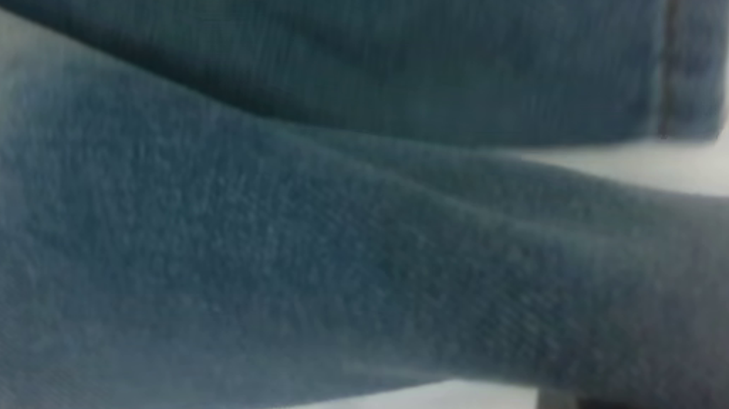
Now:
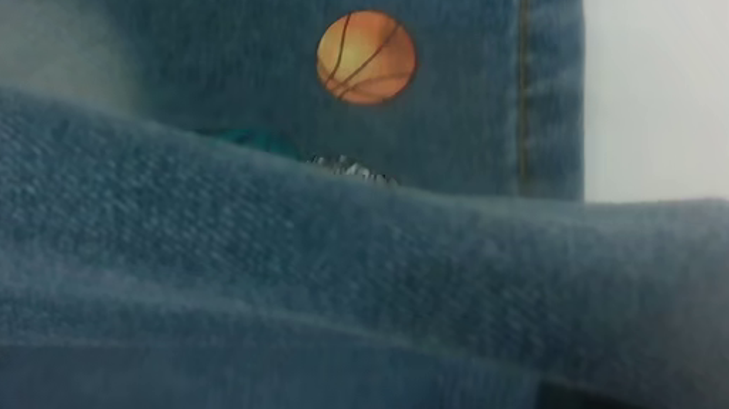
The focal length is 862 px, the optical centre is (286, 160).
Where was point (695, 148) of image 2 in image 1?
out of view
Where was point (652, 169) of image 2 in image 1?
out of view
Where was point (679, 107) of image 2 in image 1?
out of view
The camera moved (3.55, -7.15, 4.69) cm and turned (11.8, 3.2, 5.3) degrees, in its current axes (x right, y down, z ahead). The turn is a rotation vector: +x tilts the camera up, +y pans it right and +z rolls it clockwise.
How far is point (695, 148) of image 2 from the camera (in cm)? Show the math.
Match in image 1: out of view, so can't triangulate
Estimated depth ≈ 25.2 cm
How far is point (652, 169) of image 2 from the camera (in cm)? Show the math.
Match in image 1: out of view, so can't triangulate
Estimated depth ≈ 25.2 cm
